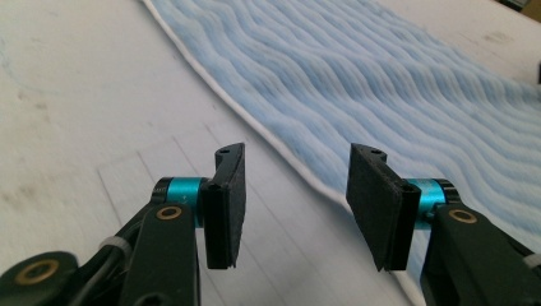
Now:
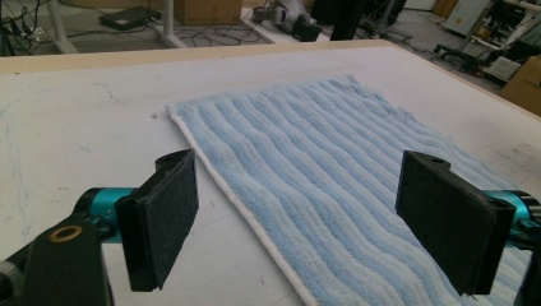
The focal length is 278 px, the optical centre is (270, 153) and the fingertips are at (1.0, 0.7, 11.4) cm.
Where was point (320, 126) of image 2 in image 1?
[287, 11]
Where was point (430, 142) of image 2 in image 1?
[401, 30]
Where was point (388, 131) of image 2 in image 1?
[357, 20]
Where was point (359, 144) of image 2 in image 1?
[324, 27]
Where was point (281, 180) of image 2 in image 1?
[241, 53]
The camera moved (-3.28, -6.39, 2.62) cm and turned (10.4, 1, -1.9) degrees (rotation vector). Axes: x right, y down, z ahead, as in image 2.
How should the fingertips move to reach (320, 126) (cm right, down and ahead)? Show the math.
In image 1: (287, 11)
Lens distortion: small
Without the rotation = (287, 11) rotated by (-10.4, -1, 1.9) degrees = (285, 70)
Disparity in y = 70 − 126 = -56 px
Pixels from centre = 70 − 153 = -83 px
Depth = (focal length × move down − pixels from centre × move ahead) ÷ disparity = (278 × (-6.39) − (-83) × 2.62) ÷ (-56) = (-1776.42 − (-217.46)) ÷ (-56) = -1558.96 ÷ (-56) = 27.8 cm
Right of the camera = (x − centre x) × depth ÷ focal length = (320 − 270) × 27.8 ÷ 278 = 5.0 cm
Down from the camera = (y − centre y) × depth ÷ focal length = (126 − 153) × 27.8 ÷ 278 = -2.7 cm
From the fingertips = (right, down, depth) − fingertips = (5.0, -2.7, 27.8) − (1.0, 0.7, 11.4) = (4.0, -3.4, 16.4) cm
Would closing now pinch that exact spot? no
